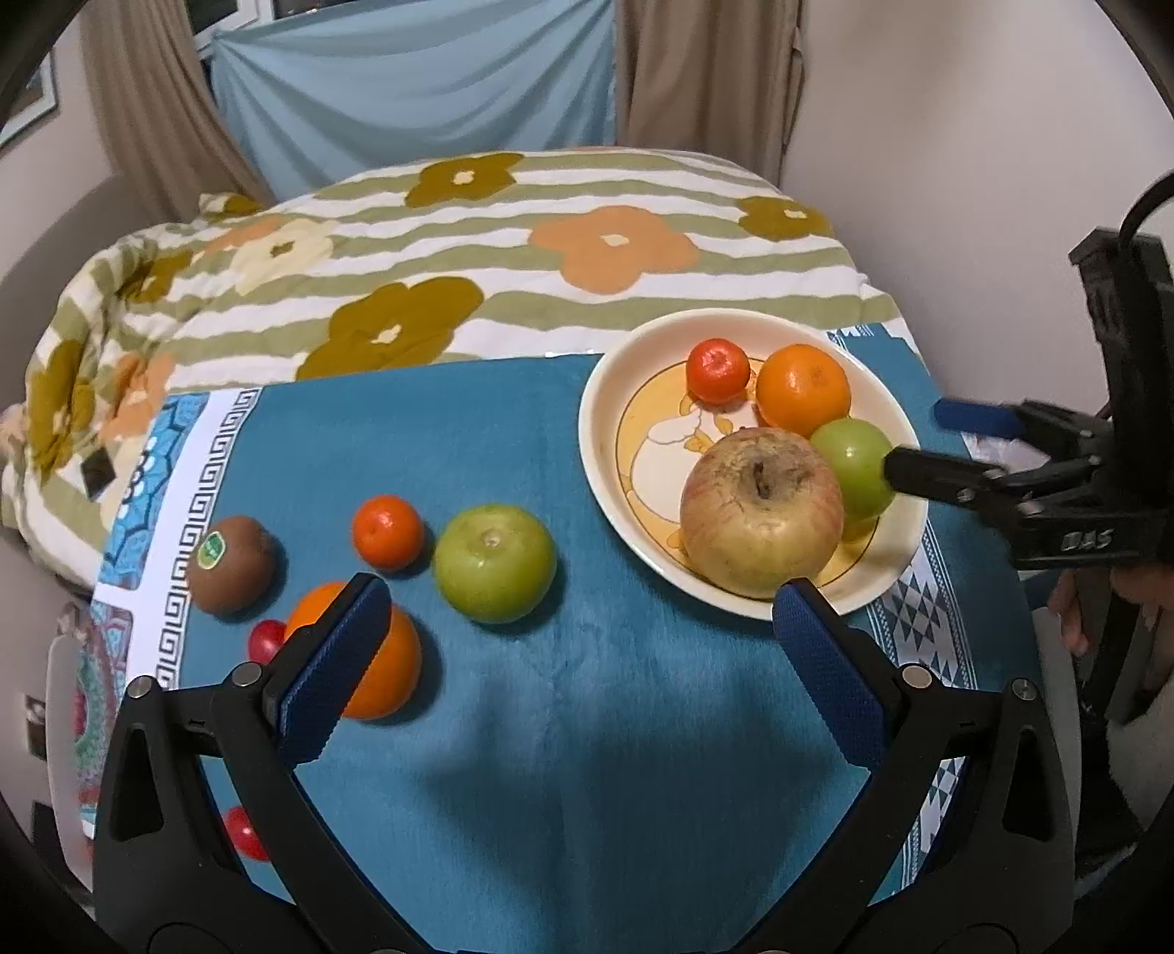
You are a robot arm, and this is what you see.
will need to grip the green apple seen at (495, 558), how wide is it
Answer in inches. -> 1.9
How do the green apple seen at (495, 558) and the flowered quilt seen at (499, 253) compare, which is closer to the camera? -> green apple
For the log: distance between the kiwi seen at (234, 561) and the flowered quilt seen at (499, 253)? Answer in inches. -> 25.6
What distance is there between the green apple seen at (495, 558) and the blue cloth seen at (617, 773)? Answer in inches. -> 4.2
